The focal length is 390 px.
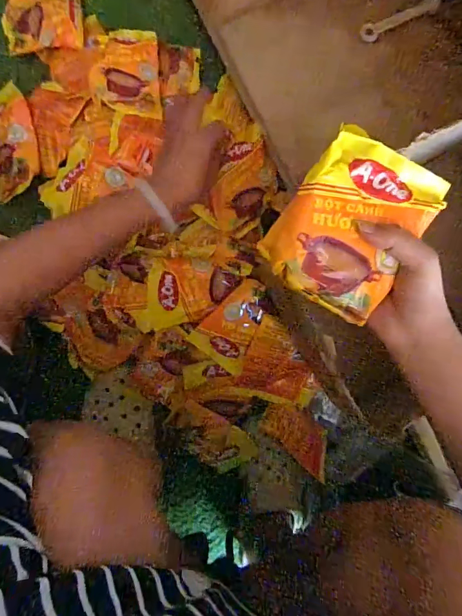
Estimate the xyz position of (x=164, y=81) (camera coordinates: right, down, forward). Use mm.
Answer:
(-98, -334, 579)

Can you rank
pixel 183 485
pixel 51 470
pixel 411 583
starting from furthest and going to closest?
1. pixel 183 485
2. pixel 51 470
3. pixel 411 583

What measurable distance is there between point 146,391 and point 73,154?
33.9cm

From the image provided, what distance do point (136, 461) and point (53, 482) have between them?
11.2 centimetres

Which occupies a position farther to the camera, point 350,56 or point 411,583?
point 350,56

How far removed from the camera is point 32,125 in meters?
0.55

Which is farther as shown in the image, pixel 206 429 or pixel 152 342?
pixel 206 429

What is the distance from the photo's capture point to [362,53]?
21.64 inches

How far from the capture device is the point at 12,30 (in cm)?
57.1

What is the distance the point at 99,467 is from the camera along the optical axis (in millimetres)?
564

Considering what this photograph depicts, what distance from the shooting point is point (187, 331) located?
1.753 ft

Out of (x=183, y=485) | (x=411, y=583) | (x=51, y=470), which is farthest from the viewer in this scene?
(x=183, y=485)

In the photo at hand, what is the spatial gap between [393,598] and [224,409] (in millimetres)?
314

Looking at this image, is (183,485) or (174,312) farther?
(183,485)

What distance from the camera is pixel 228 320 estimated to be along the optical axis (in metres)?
0.53

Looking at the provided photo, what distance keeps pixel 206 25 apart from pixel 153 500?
0.69 m

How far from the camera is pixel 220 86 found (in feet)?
1.98

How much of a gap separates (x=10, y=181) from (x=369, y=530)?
696mm

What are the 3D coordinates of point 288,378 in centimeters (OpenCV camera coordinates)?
(8.4, 10.4, 58.0)

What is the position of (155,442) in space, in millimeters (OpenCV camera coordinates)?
(-114, 202, 588)

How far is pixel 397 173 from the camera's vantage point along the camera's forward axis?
11.70 inches

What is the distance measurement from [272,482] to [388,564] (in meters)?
0.18

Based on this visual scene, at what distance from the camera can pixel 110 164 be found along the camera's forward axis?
50.4 cm
